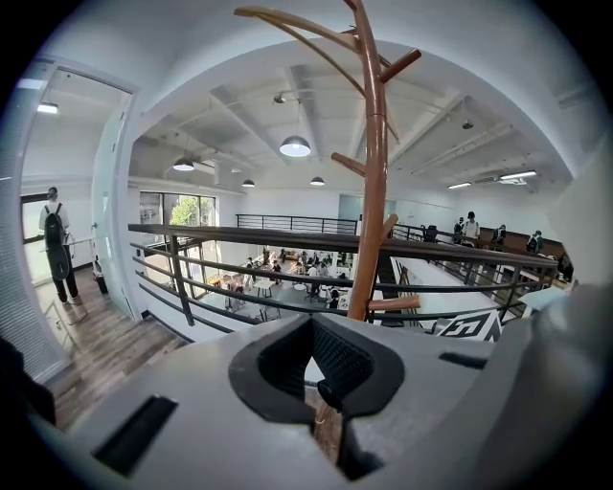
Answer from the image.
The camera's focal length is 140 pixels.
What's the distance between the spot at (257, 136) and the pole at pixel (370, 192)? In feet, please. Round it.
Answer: 15 feet
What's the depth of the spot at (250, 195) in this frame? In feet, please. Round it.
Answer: 21 feet
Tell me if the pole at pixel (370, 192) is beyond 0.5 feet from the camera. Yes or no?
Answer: Yes
